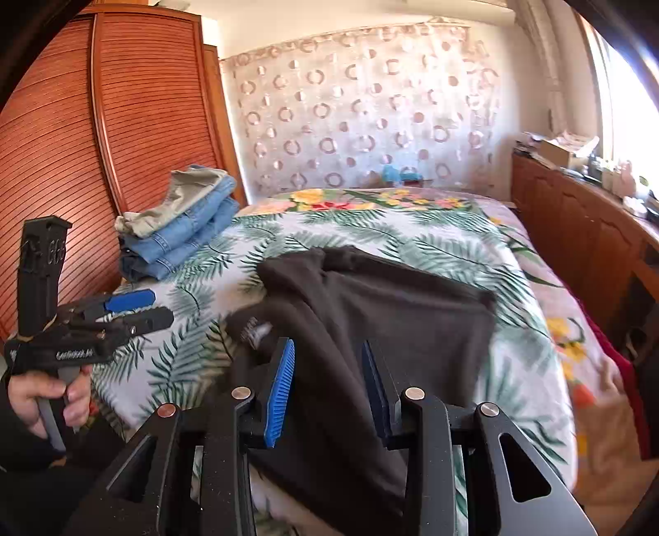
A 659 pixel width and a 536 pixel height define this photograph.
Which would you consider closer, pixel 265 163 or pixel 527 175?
pixel 527 175

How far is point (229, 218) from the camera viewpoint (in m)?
0.488

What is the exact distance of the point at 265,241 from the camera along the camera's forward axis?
41.8cm

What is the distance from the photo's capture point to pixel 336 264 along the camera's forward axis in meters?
0.283

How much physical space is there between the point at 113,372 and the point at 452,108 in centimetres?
226.4

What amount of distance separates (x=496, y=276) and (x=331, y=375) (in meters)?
0.241

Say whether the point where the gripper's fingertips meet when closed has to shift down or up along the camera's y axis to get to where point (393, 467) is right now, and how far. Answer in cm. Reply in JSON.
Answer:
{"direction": "down", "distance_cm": 5.6}

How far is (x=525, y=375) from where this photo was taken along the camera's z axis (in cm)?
14.9

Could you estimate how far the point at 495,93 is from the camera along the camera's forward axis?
1277 mm

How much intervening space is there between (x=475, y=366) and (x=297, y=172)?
7.423ft

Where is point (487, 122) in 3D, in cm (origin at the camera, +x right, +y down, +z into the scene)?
(125.3, -126.1, 144.6)

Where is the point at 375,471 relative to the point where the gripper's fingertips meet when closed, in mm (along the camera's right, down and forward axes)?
(23, 57, -26)

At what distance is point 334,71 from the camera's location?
154.5cm

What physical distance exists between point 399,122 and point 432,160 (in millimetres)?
398

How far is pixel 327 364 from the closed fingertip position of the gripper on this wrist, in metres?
0.027

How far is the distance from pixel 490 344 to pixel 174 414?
22.2 cm

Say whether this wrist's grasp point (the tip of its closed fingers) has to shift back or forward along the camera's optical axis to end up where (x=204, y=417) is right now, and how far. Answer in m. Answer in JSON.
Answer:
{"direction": "back", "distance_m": 0.061}

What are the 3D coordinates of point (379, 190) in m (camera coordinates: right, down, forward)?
(0.297, -0.539, 1.415)

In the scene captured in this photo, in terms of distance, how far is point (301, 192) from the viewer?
1.502 meters

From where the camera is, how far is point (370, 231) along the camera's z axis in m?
0.399

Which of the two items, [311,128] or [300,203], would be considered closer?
[300,203]

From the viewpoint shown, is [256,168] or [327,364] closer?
[327,364]

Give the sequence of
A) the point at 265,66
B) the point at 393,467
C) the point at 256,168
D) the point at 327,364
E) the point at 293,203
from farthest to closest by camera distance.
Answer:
1. the point at 256,168
2. the point at 265,66
3. the point at 293,203
4. the point at 327,364
5. the point at 393,467

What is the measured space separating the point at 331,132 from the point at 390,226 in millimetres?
1855

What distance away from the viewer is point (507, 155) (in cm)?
155.0

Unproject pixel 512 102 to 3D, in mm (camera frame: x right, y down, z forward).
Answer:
(1470, -1445, 1264)

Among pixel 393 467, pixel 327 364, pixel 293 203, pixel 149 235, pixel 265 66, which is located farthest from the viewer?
pixel 265 66
